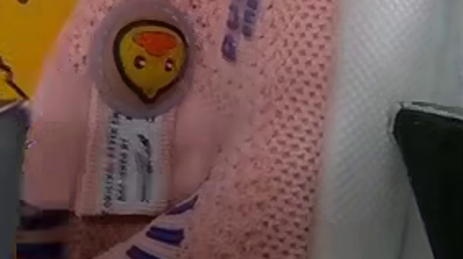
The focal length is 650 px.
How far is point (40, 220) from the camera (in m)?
0.12
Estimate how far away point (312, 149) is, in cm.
9.9
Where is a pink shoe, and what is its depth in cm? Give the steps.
Location: (248, 33)
Opposite edges: (79, 2), (431, 67)
Apparent span = √((431 − 79)² + (67 − 2)²) = 358 px
Real span ≈ 6.9 cm
Depth = focal length × real span ÷ apparent span = 650 × 6.9 ÷ 358 = 12.5 cm
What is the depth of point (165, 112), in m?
0.13
